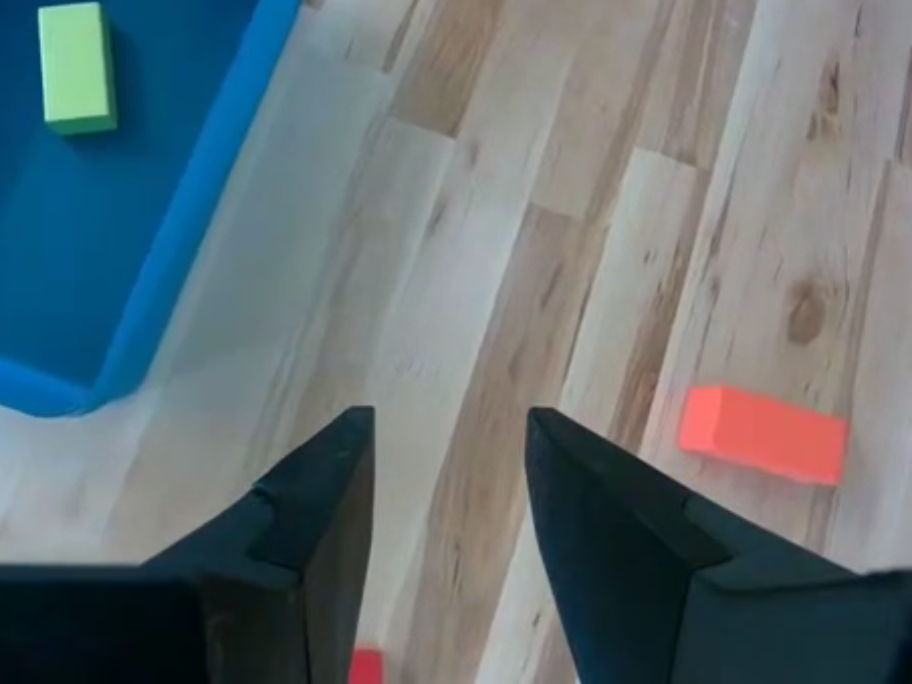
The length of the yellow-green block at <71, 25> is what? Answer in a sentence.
Physically, the yellow-green block at <71, 25> is about 6.3 centimeters in length.
